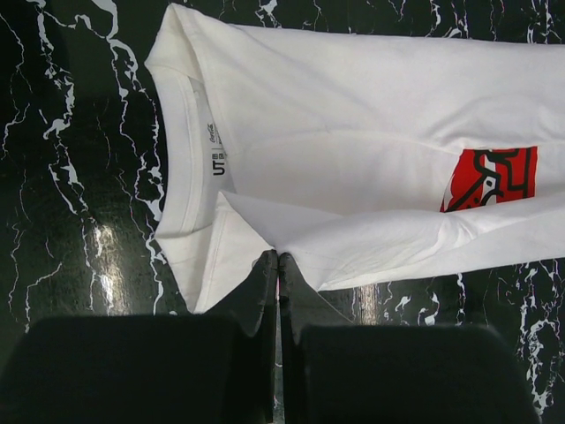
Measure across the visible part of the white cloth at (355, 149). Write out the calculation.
True size ~ 24.3 cm
Edges: (355, 35), (355, 285)
Size in pixels = 285 - 35 = 250 px
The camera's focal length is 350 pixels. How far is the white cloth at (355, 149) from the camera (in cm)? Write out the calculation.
Depth = focal length * true size / size in pixels = 350 * 24.3 / 250 = 34.0 cm
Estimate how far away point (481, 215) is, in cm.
36.7
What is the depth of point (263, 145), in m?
0.318
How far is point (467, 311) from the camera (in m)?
0.416
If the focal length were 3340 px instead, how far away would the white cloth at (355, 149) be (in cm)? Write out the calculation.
Depth = focal length * true size / size in pixels = 3340 * 24.3 / 250 = 324.6 cm
